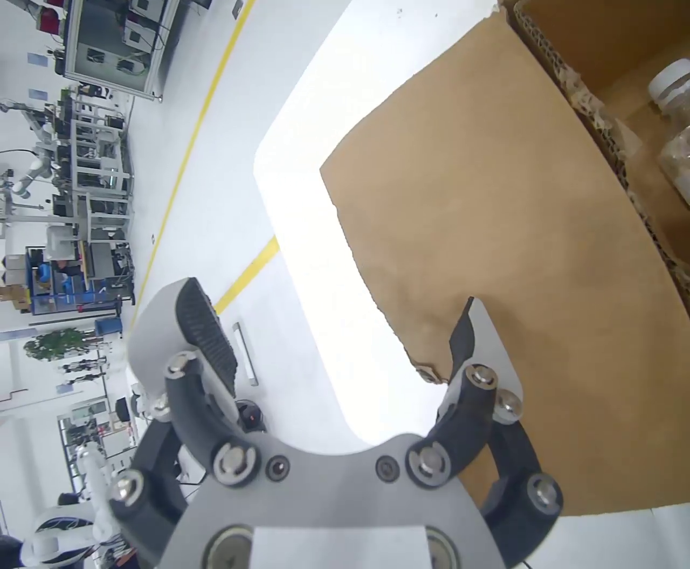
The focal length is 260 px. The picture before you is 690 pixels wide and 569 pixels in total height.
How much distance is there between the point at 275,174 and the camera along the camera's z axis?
49.1 cm

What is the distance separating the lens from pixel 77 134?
3532mm

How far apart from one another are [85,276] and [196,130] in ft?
11.33

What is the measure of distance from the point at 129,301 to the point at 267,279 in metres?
4.56

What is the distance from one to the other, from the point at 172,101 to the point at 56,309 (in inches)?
171.46

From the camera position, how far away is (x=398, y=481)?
5.6 centimetres

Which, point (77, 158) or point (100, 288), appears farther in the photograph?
point (100, 288)

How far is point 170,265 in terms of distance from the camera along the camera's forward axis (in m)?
2.90

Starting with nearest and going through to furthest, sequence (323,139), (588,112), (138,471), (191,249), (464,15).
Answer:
1. (138,471)
2. (588,112)
3. (464,15)
4. (323,139)
5. (191,249)

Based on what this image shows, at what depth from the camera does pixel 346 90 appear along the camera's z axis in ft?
1.19

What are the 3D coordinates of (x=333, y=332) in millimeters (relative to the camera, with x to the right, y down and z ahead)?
(-4, 74, 431)

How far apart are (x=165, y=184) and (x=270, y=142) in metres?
3.00

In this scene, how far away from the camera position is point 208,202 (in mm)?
2099

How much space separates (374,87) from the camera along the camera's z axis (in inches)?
13.10

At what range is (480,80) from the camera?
0.12 metres

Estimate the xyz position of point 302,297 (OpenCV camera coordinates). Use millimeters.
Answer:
(-61, 18, 475)

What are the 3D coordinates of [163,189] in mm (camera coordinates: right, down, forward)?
(-1948, -1113, 2831)

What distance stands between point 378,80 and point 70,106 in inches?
215.23

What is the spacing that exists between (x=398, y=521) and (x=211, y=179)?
2413mm

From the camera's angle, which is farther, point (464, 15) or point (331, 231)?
point (331, 231)

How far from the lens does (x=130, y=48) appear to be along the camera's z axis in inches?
89.93

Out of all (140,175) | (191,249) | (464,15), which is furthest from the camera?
(140,175)

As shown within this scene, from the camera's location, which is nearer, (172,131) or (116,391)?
(172,131)
